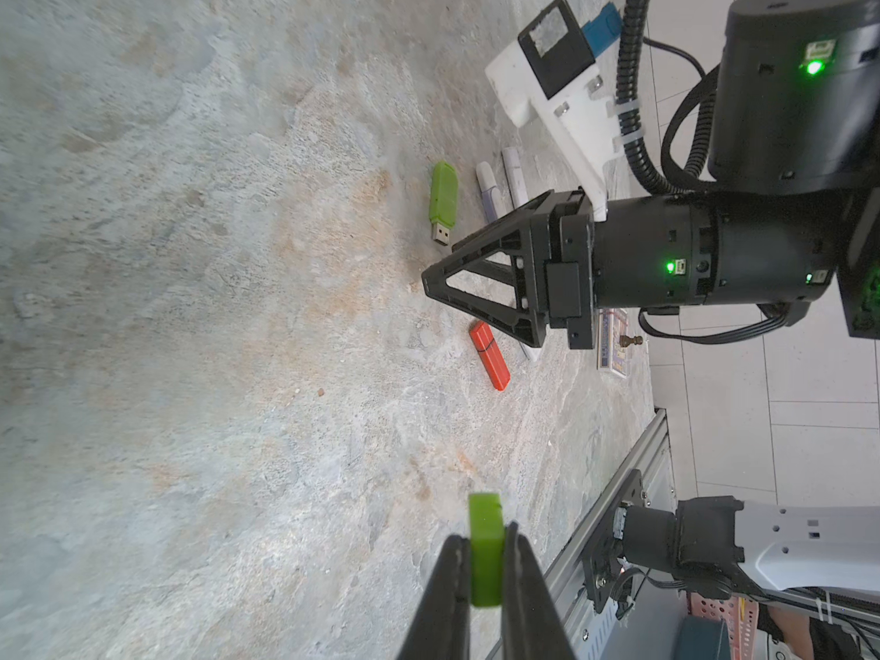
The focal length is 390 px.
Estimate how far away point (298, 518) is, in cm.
17.9
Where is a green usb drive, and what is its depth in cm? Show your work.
Pixel: (443, 190)
Edge pixels: (440, 243), (446, 162)
Size in the image = √((446 − 440)² + (243 − 162)²) = 81 px
Actual size ≈ 5.4 cm
Depth = focal length × actual size / size in the image = 390 × 5.4 / 81 = 26.0 cm
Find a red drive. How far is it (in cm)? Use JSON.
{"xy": [501, 381], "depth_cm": 30.6}
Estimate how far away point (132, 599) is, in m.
0.132
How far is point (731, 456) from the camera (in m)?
0.684
